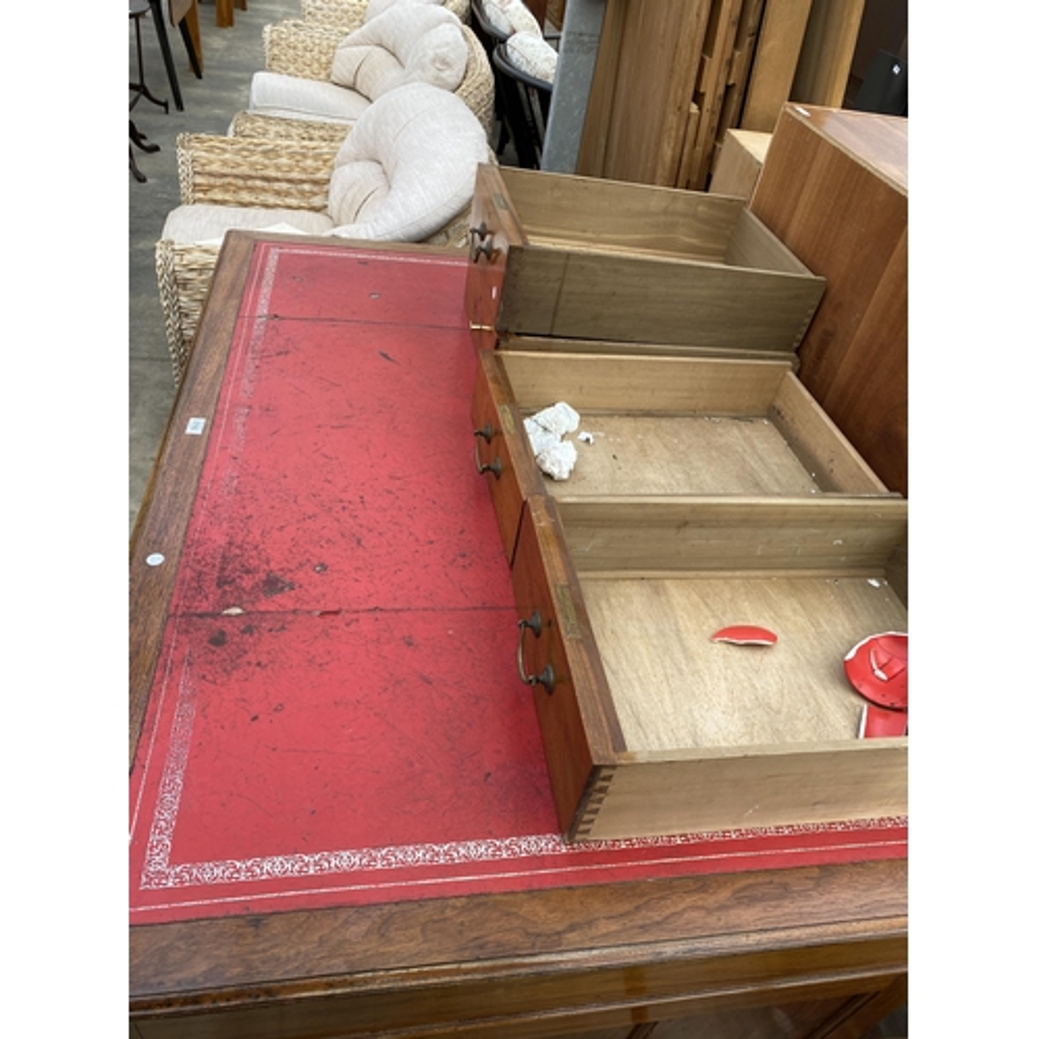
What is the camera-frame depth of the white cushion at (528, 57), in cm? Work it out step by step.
Opposite edges: (505, 42), (557, 65)
True size parallel to the image plane ≈ 27.0 cm
Size in the image = √((557 − 505)² + (65 − 42)²) = 57 px
Focal length ≈ 850 px
Distance from the camera = focal length × true size / size in the image = 850 × 27.0 / 57 = 402.6 cm
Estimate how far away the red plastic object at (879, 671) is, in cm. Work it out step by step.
Opposite edges: (886, 632), (886, 709)
True size parallel to the image plane ≈ 8.8 cm
Size in the image = 709 − 632 = 77 px
Distance from the camera = focal length × true size / size in the image = 850 × 8.8 / 77 = 97.1 cm
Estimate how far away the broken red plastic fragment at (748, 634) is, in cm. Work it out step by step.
Opposite edges: (712, 634), (777, 636)
True size parallel to the image plane ≈ 7.7 cm
Size in the image = √((777 − 712)² + (636 − 634)²) = 65 px
Distance from the camera = focal length × true size / size in the image = 850 × 7.7 / 65 = 100.7 cm
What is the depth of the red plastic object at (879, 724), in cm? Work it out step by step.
Opposite edges: (859, 722), (907, 722)
True size parallel to the image plane ≈ 5.3 cm
Size in the image = 907 − 859 = 48 px
Distance from the camera = focal length × true size / size in the image = 850 × 5.3 / 48 = 93.9 cm
